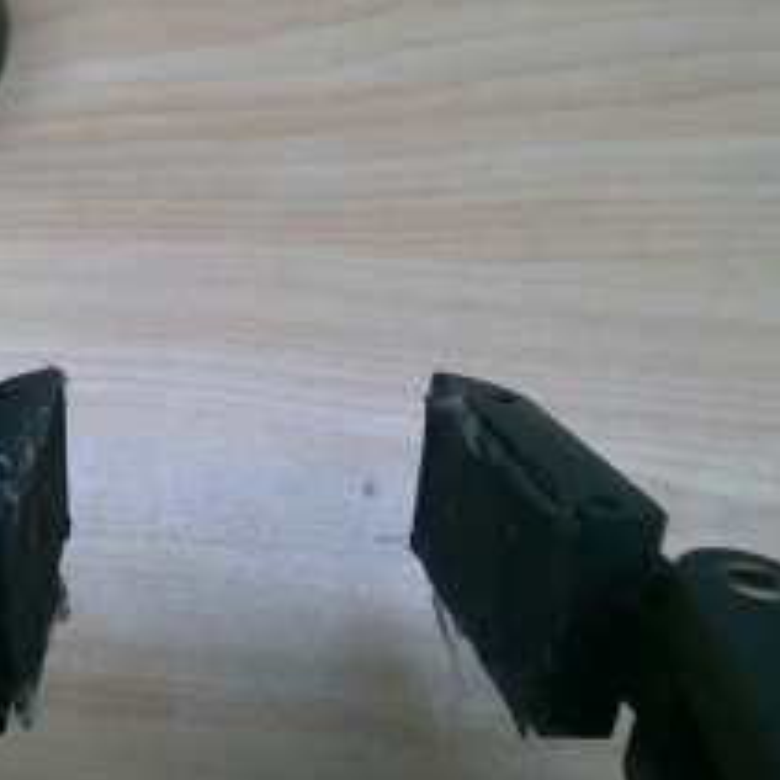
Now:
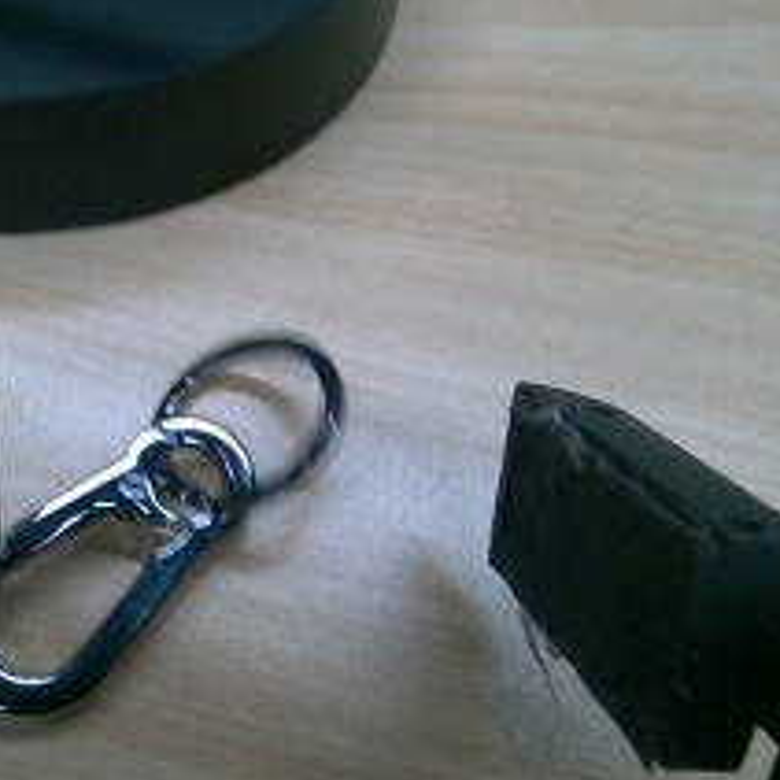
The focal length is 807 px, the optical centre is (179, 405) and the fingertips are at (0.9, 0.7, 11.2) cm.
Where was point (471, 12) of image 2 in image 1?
[68, 55]
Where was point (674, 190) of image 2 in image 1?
[208, 173]
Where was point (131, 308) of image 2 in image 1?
out of view
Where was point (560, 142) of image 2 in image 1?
[122, 148]
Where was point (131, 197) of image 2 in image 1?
out of view
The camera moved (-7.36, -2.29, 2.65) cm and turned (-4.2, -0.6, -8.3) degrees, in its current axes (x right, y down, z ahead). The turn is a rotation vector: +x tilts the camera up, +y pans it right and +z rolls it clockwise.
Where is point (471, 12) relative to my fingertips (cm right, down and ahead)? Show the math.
In image 1: (68, 55)
Lens distortion: small
Corrected for the turn = (68, 55) rotated by (4.2, 0.6, 8.3) degrees = (131, -30)
Shift in x = 131 - 471 = -340 px
Pixels from centre = 131 - 179 = -48 px
Depth = (focal length * move right - pixels from centre * move ahead) / shift = (807 * (-7.36) - (-48) * 2.65) / (-340) = (-5939.52 - (-127.2)) / (-340) = -5812.32 / (-340) = 17.1 cm
Right of the camera = (x - centre x) * depth / focal length = (471 - 179) * 17.1 / 807 = 6.2 cm
Down from the camera = (y - centre y) * depth / focal length = (12 - 405) * 17.1 / 807 = -8.3 cm
From the fingertips = (right, down, depth) - fingertips = (6.2, -8.3, 17.1) - (0.9, 0.7, 11.2) = (5.3, -9.0, 5.9) cm
Between the fingers? no
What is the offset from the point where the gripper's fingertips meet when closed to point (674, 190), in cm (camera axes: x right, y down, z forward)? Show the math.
In image 1: (208, 173)
Lens distortion: small
Corrected for the turn = (208, 173) rotated by (4.2, 0.6, 8.3) degrees = (256, 115)
Shift in x = 256 - 674 = -418 px
Pixels from centre = 256 - 179 = 77 px
Depth = (focal length * move right - pixels from centre * move ahead) / shift = (807 * (-7.36) - 77 * 2.65) / (-418) = (-5939.52 - 204.05) / (-418) = -6143.57 / (-418) = 14.7 cm
Right of the camera = (x - centre x) * depth / focal length = (674 - 179) * 14.7 / 807 = 9.0 cm
Down from the camera = (y - centre y) * depth / focal length = (190 - 405) * 14.7 / 807 = -3.9 cm
From the fingertips = (right, down, depth) - fingertips = (9.0, -3.9, 14.7) - (0.9, 0.7, 11.2) = (8.1, -4.6, 3.5) cm
Between the fingers? no
